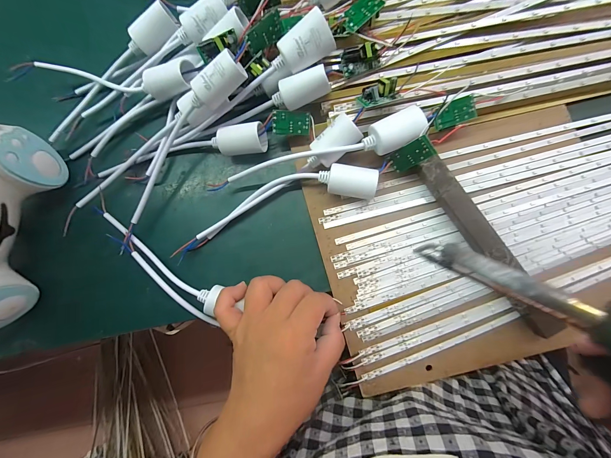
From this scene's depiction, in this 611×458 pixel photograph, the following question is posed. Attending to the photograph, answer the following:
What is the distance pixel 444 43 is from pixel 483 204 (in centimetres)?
15.2

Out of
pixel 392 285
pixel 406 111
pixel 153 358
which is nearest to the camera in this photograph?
pixel 406 111

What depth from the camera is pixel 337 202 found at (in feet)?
0.864

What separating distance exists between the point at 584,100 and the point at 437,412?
1.026 ft

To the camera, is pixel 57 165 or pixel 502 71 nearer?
pixel 502 71

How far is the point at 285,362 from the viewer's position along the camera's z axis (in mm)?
189

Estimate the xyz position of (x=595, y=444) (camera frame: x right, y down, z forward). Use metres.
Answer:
(0.271, 0.201, 0.246)

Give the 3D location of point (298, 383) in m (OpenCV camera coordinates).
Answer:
(-0.005, 0.113, 0.193)

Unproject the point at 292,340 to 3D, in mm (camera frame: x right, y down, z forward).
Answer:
(-10, 82, 194)

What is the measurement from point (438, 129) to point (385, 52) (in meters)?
0.085

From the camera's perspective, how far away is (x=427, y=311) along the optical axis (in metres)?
0.246

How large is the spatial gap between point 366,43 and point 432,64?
2.68 inches

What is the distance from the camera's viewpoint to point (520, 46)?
0.788ft

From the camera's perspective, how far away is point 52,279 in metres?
0.290

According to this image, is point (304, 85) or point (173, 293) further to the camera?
point (173, 293)

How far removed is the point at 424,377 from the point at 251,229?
21.6 centimetres

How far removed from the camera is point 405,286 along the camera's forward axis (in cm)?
24.9

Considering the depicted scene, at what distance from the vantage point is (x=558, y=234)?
0.242 m

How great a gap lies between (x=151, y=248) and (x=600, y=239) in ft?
1.399

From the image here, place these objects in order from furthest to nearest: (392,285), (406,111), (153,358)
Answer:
(153,358), (392,285), (406,111)

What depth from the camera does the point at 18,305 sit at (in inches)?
10.18

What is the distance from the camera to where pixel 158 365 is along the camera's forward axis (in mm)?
1004
